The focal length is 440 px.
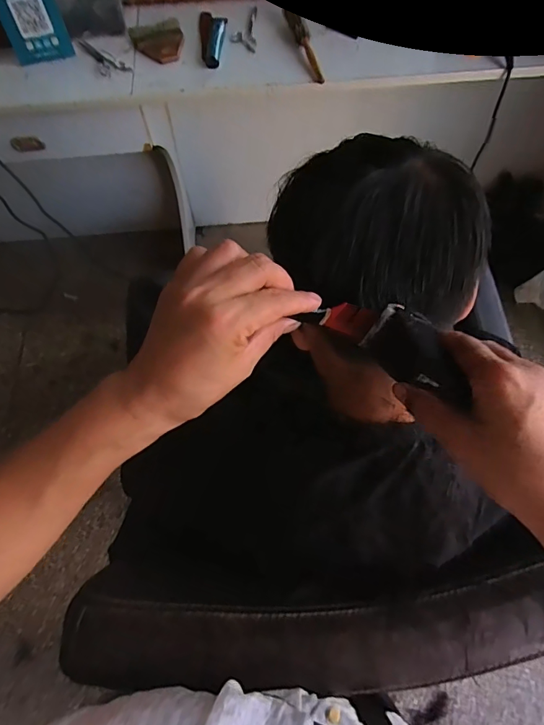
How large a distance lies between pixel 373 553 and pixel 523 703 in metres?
1.07

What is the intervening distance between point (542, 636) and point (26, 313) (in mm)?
1624

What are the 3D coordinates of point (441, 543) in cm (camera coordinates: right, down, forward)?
(14.9, 15.8, 38.1)

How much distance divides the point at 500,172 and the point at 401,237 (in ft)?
5.34

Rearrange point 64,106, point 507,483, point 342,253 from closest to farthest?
point 507,483
point 342,253
point 64,106

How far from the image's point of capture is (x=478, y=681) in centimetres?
107.5

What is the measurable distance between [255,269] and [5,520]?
203mm

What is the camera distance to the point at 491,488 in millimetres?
236

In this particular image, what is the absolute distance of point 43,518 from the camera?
25.9 cm

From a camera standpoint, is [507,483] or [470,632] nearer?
[507,483]

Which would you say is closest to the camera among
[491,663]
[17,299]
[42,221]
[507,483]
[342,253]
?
[507,483]

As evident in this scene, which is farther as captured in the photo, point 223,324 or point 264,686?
point 264,686

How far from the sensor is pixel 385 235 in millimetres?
299

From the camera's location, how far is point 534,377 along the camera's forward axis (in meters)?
0.24

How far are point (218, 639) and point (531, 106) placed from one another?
1792 mm

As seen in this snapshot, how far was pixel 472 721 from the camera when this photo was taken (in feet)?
3.44

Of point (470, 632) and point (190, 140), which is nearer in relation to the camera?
point (470, 632)

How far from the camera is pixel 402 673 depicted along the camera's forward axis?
1.136 feet

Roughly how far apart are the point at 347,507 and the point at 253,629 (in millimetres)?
126

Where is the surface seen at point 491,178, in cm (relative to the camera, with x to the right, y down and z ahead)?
(81.6, -68.6, 162.0)

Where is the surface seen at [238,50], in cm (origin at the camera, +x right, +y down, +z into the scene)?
(-7.4, -69.8, 97.4)

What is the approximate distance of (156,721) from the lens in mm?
215

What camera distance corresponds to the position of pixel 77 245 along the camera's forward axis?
144.5cm
